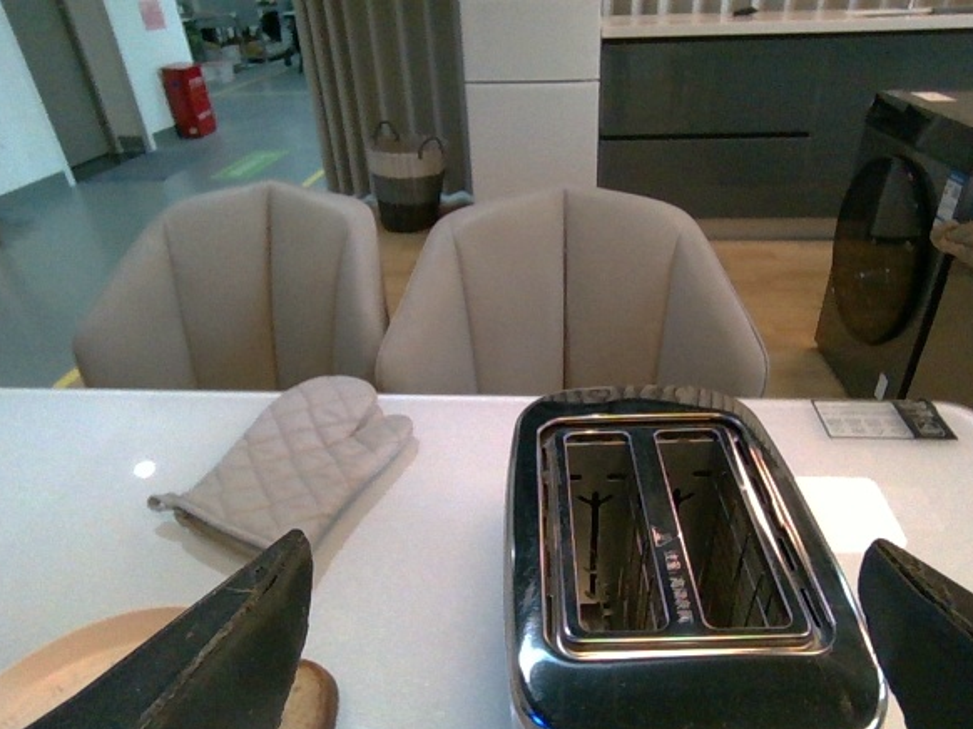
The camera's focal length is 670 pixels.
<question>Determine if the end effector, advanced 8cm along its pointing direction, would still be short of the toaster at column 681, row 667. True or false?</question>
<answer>True.</answer>
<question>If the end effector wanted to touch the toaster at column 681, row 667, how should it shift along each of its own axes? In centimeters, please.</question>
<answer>right by 5.1; down by 14.7; forward by 9.8</answer>
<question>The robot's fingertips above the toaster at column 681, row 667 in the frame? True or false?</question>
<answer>True.</answer>
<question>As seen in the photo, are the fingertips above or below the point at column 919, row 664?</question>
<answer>Above.</answer>
